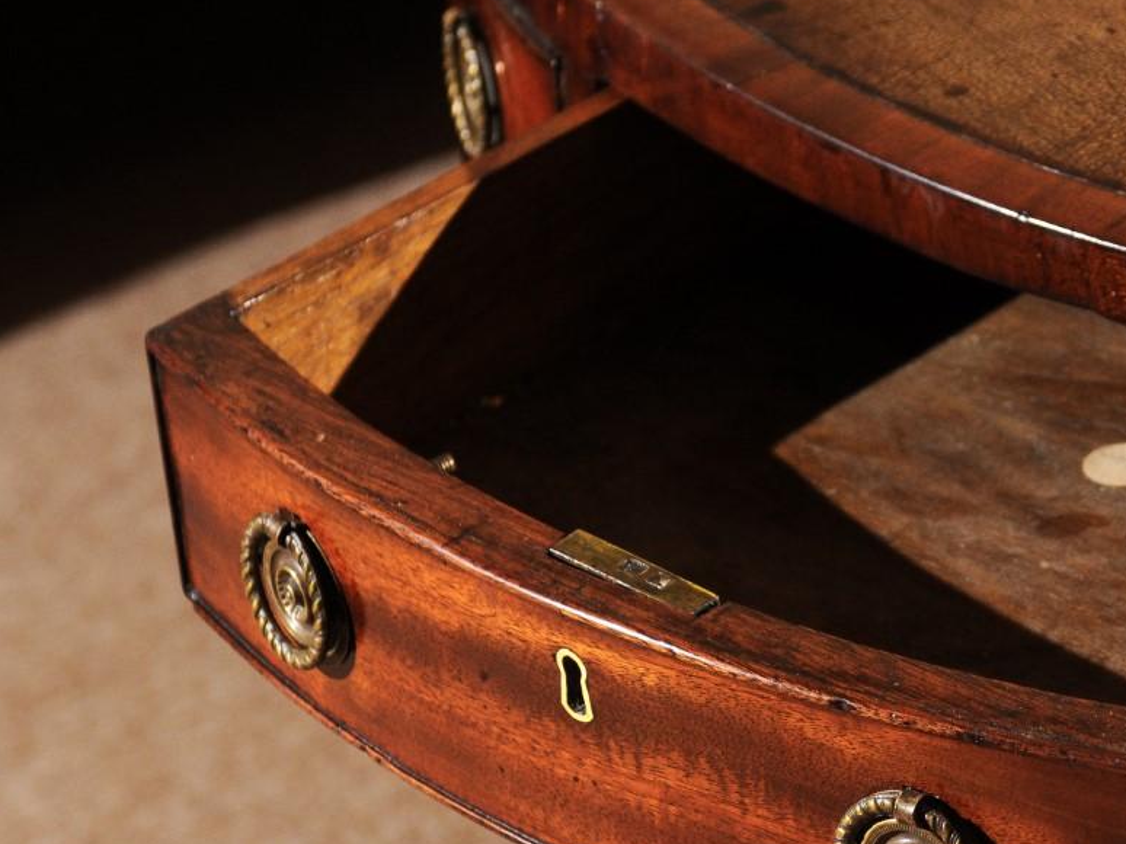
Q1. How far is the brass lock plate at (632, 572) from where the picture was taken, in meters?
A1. About 1.604 meters from the camera.

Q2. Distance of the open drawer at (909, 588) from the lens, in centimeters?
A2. Maybe 179.0 centimeters.

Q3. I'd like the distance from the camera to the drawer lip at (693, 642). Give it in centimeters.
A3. It's about 157.0 centimeters away.

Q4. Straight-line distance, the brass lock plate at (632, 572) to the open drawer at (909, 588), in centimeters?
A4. The distance is about 20.3 centimeters.

